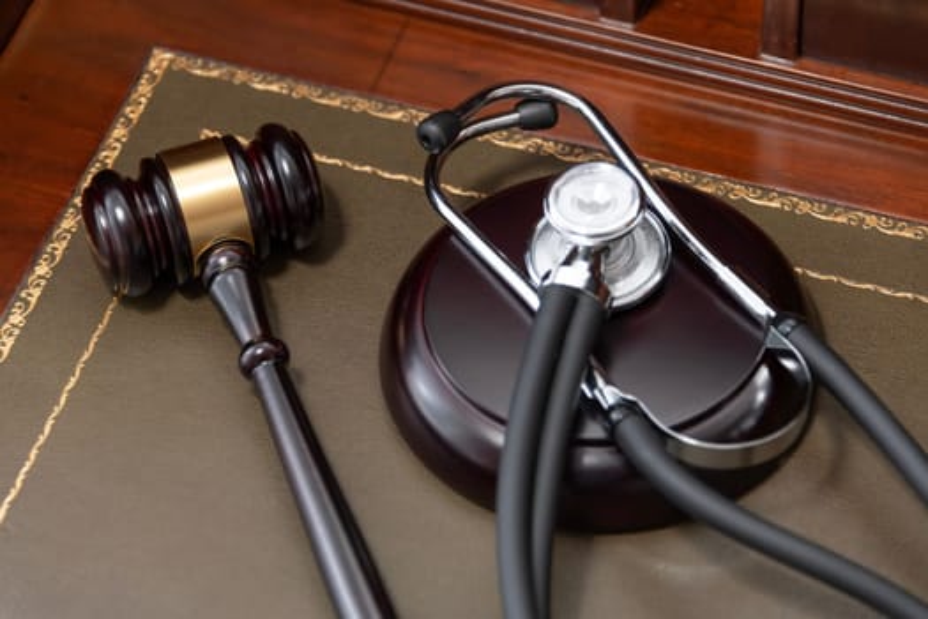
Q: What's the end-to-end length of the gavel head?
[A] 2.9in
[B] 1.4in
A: [A]
